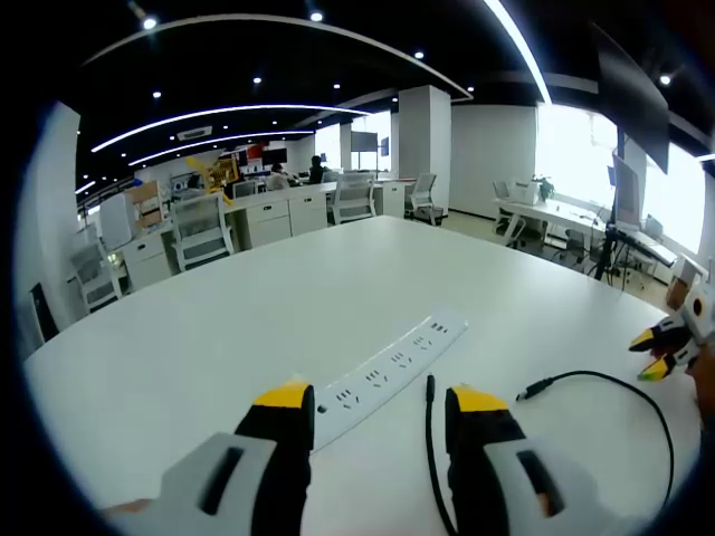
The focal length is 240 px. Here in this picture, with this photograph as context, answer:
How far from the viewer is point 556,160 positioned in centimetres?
290.0

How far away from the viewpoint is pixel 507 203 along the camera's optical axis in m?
1.704

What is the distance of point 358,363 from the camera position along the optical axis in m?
0.282

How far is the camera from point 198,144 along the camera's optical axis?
439.2 cm

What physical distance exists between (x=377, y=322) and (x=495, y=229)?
231.2cm

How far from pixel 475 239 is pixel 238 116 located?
6435 millimetres

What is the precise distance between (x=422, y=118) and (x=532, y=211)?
310.0 centimetres

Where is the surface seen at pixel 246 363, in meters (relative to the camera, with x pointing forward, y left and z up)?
(0.268, 0.170, -0.120)

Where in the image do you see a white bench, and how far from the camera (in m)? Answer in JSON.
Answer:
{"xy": [279, 312], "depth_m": 0.381}

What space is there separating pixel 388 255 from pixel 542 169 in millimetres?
4437

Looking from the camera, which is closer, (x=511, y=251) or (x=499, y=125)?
(x=511, y=251)

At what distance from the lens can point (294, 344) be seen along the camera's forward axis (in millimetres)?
310

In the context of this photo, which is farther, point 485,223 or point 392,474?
point 485,223

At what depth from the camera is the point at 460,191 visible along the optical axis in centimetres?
467.7

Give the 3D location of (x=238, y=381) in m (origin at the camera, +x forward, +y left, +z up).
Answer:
(0.239, 0.168, -0.135)

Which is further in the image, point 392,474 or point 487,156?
point 487,156

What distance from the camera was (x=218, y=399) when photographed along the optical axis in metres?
0.208

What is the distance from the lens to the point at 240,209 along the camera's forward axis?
5.890 ft
